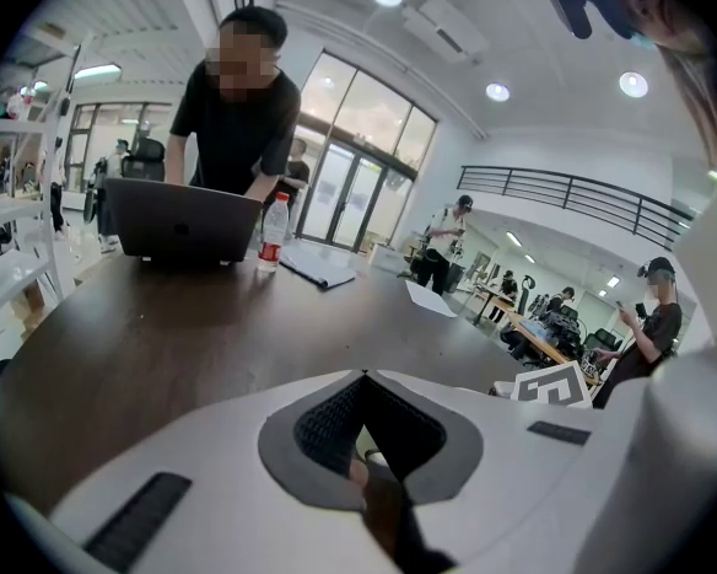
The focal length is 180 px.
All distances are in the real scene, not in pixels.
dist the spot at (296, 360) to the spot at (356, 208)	4.22 metres
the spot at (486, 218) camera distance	3.96 metres
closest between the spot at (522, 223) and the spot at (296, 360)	The spot at (296, 360)
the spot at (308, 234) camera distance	3.96 metres
